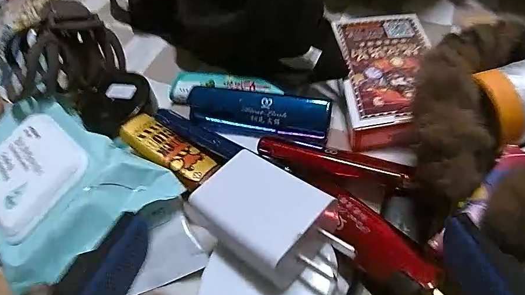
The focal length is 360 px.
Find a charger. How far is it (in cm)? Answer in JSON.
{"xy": [262, 213], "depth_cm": 12.4}
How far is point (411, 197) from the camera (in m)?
0.153
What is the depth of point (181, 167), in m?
0.162
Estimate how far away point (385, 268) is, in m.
0.122
